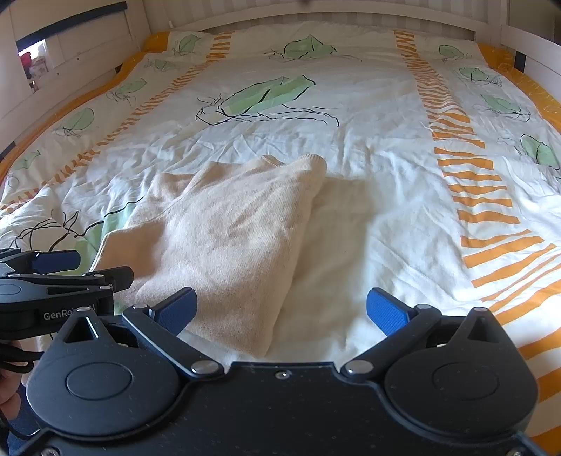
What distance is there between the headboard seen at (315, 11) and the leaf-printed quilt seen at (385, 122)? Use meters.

1.009 m.

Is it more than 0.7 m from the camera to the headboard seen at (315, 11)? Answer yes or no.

Yes.

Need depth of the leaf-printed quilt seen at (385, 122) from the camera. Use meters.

0.426 m.

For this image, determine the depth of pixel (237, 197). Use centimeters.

27.1 cm.

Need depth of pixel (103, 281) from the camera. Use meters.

0.139 m.

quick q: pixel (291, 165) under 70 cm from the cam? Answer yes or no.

Yes.

